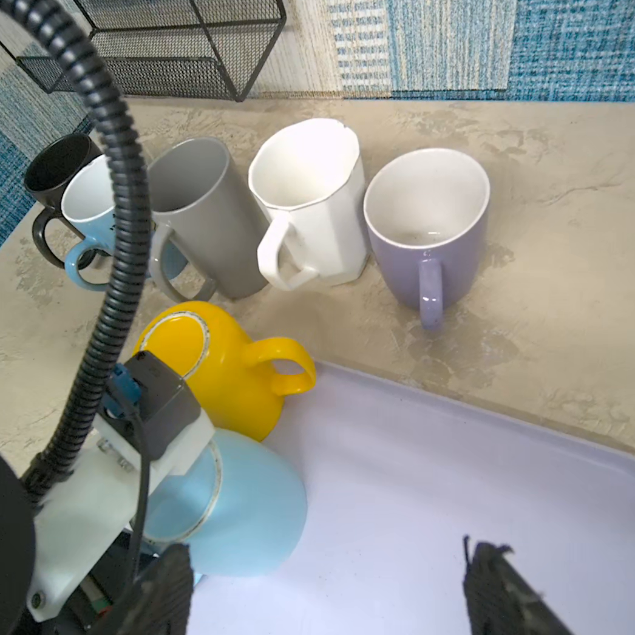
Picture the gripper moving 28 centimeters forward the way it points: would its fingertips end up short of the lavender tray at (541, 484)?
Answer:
No
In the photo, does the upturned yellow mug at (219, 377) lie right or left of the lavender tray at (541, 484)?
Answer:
left
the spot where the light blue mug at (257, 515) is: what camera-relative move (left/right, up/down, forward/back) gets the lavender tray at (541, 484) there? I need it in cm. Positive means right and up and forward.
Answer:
[-18.0, -1.3, -1.5]
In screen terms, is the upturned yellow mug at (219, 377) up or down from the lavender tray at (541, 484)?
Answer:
up
